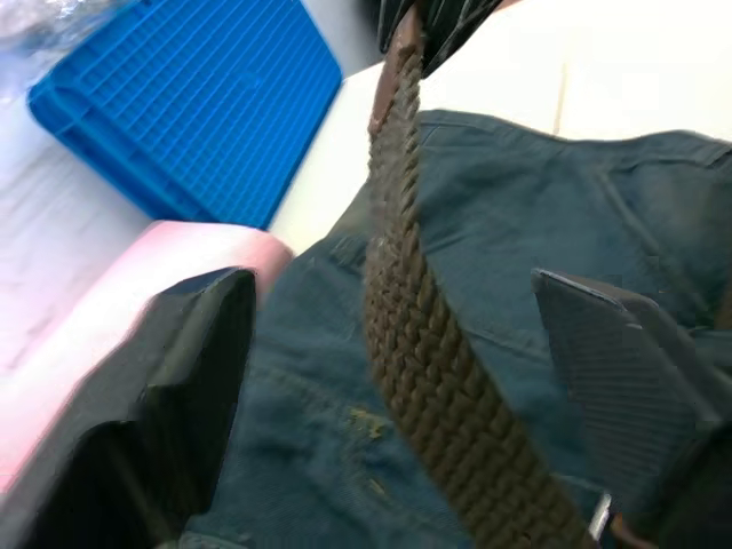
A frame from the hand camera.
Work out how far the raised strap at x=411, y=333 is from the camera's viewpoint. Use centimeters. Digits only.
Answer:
8.2
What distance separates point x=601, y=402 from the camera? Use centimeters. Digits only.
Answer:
7.8
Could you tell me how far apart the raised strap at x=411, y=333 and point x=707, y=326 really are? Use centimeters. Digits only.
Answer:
19.3
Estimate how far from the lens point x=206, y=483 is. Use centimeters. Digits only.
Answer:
7.0
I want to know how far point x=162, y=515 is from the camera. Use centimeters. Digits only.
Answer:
6.4
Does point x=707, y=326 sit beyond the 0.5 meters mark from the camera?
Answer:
No.
